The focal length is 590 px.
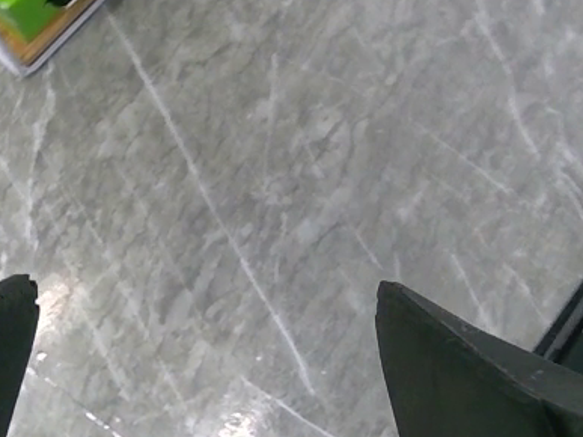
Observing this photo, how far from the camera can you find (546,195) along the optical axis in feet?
1.416

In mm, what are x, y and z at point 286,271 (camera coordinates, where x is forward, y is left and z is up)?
(388, 4, -35)

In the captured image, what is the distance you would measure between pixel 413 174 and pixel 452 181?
0.028 metres

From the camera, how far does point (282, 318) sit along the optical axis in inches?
15.18

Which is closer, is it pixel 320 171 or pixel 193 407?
pixel 193 407

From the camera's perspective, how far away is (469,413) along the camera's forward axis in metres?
0.096

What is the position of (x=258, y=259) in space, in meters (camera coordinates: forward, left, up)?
(0.385, 0.022, -0.027)

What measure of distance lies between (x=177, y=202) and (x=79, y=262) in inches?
2.86

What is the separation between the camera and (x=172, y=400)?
0.367m

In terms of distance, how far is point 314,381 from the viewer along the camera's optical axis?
1.271ft

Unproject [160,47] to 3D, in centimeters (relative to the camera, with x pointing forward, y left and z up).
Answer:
(38.0, 8.6, 11.2)

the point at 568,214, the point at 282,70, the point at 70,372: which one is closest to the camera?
the point at 70,372

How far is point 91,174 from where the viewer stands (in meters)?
0.365

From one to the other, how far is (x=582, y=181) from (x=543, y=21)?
0.385 ft

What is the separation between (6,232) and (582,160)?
396 millimetres

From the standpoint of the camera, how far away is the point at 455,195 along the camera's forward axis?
1.368 feet

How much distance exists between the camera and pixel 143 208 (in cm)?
37.1

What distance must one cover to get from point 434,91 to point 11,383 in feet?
1.167

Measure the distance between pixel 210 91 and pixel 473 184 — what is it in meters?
0.191

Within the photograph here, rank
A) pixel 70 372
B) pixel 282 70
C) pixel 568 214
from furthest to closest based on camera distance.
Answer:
pixel 568 214 > pixel 282 70 > pixel 70 372

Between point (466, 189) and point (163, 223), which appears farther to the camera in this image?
point (466, 189)

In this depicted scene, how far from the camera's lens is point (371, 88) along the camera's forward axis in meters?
0.409
